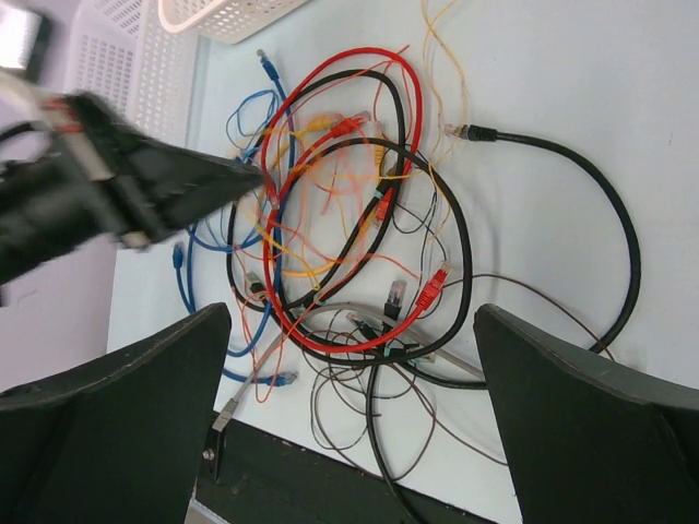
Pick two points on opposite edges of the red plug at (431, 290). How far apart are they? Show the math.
Physical span ≈ 4.4 cm
Edge pixels: (419, 309), (449, 265)
Span in the image = √((449 − 419)² + (309 − 265)²) = 53 px
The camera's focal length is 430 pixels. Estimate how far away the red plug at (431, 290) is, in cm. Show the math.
Depth = focal length × physical span / span in the image = 430 × 4.4 / 53 = 35.7 cm
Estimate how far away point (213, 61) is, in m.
0.63
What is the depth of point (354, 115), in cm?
45.0
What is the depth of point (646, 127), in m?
0.29
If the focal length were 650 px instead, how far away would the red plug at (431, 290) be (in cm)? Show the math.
Depth = focal length × physical span / span in the image = 650 × 4.4 / 53 = 54.0 cm
